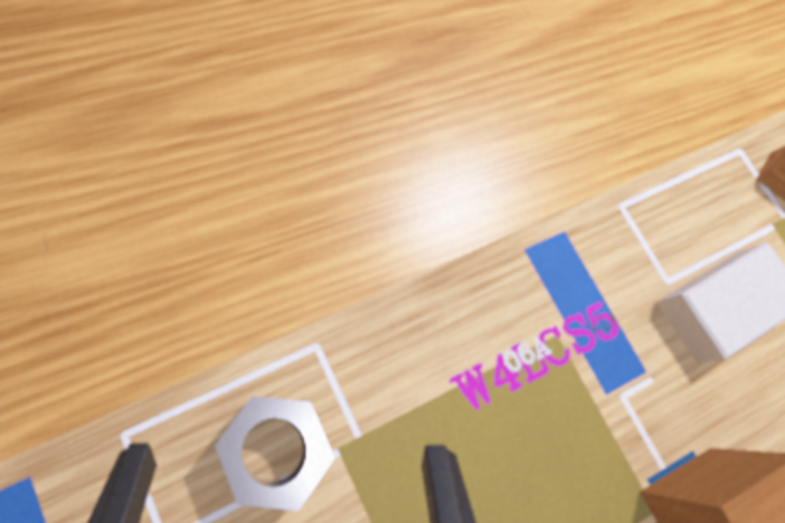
How far apart are the fingertips and the nut at (x=290, y=489)? [meters] A rough figure will do.
=> 0.08
Should the hand be moved left or right to match up with the block at (x=733, y=303)?
=> right
Would the gripper have to move left or right to meet the block at (x=742, y=509)?
=> right
lateral offset of pixel (x=746, y=263) from the gripper fingers? [meters] A rough figure will do. Count right as positive.
=> +0.21
What's the distance to the block at (x=742, y=509) from the camera position? [meters] A rough figure will do.
=> 0.19
